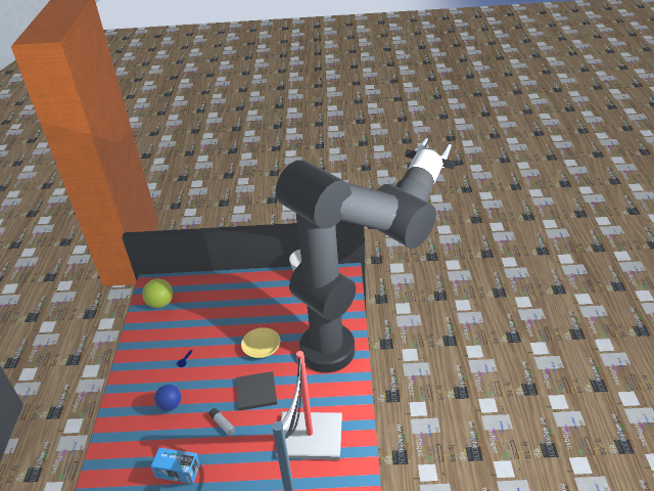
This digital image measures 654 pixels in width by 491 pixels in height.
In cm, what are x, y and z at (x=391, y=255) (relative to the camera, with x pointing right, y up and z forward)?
(29.6, -4.4, 295.5)

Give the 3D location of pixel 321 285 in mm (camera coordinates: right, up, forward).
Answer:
(-11, -77, 1238)

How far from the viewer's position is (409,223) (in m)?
1.16

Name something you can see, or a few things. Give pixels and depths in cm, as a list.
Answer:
- ball (168, 397): 128.9 cm
- tile (255, 391): 133.6 cm
- battery (222, 421): 127.3 cm
- box (176, 465): 118.0 cm

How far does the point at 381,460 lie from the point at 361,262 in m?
0.87

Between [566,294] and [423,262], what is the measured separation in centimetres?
61.5

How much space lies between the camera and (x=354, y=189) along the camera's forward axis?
1.14m

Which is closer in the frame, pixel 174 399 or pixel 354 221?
pixel 354 221

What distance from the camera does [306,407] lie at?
1184 mm

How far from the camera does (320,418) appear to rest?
1.27m

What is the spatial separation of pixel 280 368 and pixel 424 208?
482 mm

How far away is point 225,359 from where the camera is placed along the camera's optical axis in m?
1.42

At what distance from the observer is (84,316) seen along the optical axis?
108.81 inches

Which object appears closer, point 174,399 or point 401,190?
point 401,190

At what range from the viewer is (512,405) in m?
2.31

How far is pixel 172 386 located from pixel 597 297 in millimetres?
1989

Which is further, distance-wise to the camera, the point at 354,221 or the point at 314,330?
the point at 314,330

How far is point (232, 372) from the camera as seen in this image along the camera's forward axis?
1387mm
